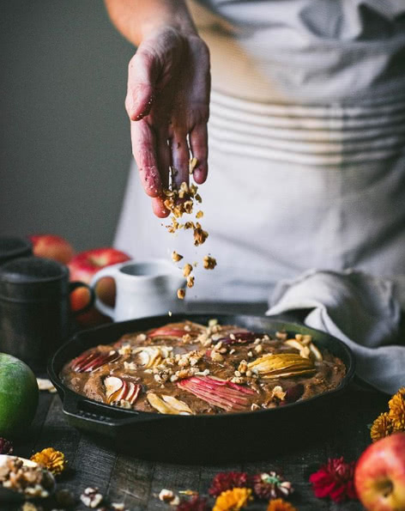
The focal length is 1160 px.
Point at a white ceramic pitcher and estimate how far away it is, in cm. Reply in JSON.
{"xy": [142, 288], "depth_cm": 117.7}
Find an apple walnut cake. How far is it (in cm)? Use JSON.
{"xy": [202, 369], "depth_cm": 100.8}
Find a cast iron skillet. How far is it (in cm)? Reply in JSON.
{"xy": [200, 428], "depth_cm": 90.5}
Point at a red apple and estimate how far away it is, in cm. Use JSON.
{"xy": [86, 275], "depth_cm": 133.7}
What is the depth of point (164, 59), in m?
1.080
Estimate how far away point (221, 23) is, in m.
1.336
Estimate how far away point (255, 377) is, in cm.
99.1
